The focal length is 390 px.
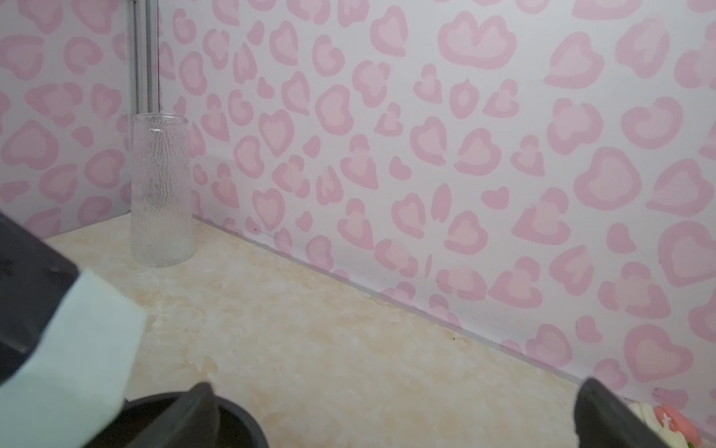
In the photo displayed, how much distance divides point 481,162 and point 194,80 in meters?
0.534

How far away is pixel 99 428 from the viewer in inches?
3.39

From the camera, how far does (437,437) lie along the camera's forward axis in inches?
16.13

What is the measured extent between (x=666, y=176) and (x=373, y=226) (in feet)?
1.287

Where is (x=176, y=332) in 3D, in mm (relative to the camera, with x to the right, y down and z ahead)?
(-212, 117, 498)

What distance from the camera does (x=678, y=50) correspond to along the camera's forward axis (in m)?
0.374

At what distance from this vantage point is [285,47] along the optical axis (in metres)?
0.607

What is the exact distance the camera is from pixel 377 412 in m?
0.429

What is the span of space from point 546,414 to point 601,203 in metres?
0.240

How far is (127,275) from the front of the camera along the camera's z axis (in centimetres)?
58.2

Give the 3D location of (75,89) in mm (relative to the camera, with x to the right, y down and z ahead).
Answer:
(-469, -215, 679)

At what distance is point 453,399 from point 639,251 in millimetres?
278

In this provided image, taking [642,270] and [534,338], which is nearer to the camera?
[642,270]

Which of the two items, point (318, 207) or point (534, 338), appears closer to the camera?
point (534, 338)

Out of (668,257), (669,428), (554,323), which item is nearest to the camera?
(669,428)

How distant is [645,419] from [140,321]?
49.9 cm

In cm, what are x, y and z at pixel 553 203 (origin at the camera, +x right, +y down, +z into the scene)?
(25.3, -2.5, 48.0)

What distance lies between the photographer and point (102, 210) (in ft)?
2.592

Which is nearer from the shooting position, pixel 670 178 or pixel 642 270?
pixel 670 178

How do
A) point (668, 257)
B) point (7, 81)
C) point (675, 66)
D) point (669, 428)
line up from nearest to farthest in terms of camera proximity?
point (675, 66) → point (669, 428) → point (668, 257) → point (7, 81)

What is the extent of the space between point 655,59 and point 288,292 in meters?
0.542

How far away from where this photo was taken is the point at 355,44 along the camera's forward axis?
551mm

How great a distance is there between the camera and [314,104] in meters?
0.610
